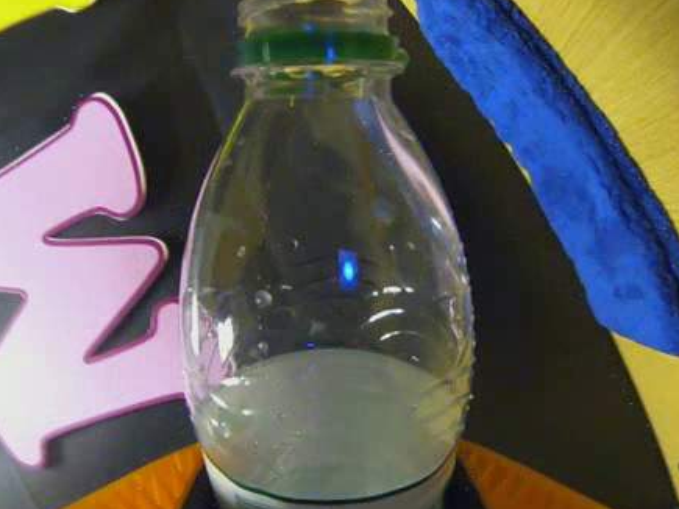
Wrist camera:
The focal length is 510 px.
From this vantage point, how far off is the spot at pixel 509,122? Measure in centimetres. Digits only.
37.5
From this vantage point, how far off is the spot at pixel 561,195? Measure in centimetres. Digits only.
33.3
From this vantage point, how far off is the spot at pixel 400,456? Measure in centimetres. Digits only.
9.3
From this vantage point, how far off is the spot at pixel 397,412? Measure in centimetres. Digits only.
9.2
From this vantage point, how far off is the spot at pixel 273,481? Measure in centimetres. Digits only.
9.3
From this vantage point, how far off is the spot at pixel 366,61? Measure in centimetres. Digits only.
8.4
